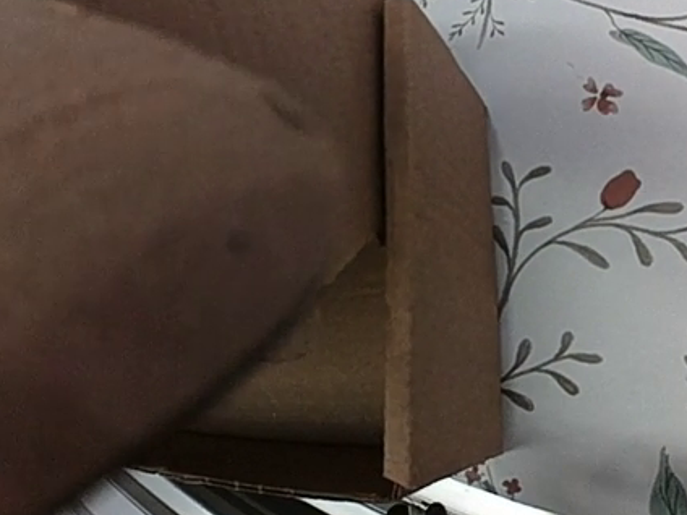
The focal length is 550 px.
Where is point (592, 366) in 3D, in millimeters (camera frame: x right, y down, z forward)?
(55, 25, 113)

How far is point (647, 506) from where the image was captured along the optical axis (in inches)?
3.90

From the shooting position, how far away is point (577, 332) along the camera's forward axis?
117 millimetres

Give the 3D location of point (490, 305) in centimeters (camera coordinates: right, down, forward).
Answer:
(3.3, 1.1, 12.1)

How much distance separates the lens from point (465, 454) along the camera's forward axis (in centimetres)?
9.9

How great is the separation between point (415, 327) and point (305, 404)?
0.06 m

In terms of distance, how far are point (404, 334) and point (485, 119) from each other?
8.1 cm

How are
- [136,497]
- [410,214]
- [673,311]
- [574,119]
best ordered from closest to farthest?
[410,214] < [673,311] < [574,119] < [136,497]

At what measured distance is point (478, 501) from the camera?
0.12m

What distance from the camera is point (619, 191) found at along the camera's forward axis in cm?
11.8

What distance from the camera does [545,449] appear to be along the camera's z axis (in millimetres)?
115

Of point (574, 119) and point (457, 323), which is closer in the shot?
point (457, 323)

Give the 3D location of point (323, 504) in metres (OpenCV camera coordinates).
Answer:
(-0.008, 0.075, 0.158)

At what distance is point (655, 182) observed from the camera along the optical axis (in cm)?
11.3

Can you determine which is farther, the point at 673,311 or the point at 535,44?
the point at 535,44

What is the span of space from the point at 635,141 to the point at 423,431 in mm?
87

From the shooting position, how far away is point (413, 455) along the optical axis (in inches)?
3.16

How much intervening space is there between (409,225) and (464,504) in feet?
0.27

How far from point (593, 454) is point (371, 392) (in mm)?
54

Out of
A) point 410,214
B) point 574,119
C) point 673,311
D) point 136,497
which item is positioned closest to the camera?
point 410,214

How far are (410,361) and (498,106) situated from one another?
8.7 centimetres

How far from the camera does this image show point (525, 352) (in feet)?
0.40

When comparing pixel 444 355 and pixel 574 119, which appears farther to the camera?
pixel 574 119
